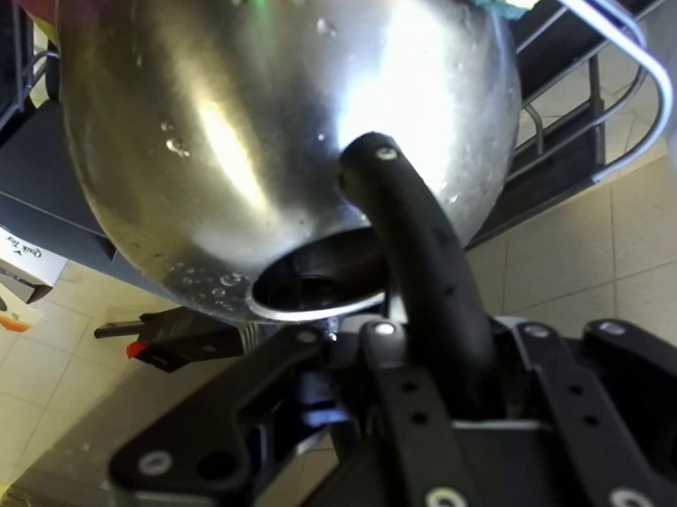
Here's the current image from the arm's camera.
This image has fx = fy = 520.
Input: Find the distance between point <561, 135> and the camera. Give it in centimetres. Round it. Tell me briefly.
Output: Roughly 31 cm from the viewpoint.
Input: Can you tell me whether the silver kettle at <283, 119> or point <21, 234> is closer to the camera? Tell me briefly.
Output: The silver kettle at <283, 119>, I think.
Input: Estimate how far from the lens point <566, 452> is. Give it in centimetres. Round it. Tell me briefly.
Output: That's 8 cm.
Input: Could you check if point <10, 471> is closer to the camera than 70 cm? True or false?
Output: false
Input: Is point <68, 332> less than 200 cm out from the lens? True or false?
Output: true
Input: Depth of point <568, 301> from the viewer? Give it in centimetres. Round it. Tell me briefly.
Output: 42 cm from the camera.
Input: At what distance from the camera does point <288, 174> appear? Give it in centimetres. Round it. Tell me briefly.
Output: Point <288, 174> sits about 15 cm away.
